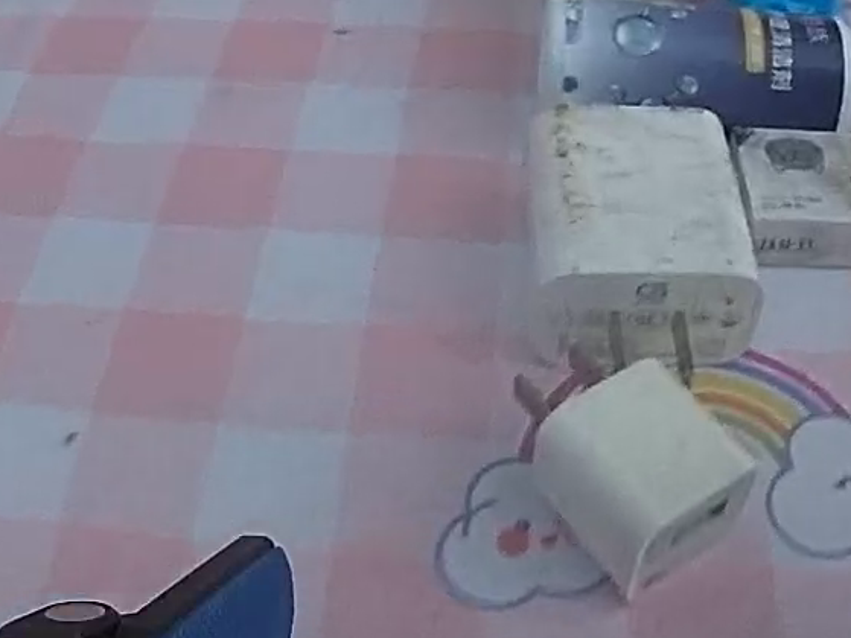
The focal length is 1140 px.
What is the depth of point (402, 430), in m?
0.212
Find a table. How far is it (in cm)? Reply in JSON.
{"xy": [101, 203], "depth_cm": 24.6}
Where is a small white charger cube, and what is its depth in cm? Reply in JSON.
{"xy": [644, 474], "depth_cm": 18.3}
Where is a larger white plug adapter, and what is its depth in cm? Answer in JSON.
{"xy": [641, 233], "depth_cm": 21.8}
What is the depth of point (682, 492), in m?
0.181
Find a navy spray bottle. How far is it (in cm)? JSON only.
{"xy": [737, 60], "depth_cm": 25.5}
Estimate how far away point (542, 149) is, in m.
0.234
